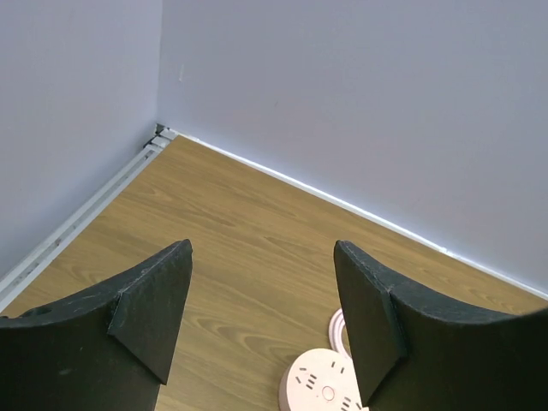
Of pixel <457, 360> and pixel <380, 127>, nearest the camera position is pixel <457, 360>.
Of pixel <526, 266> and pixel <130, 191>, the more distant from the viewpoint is pixel <526, 266>.
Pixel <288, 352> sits 422 millimetres from the camera.
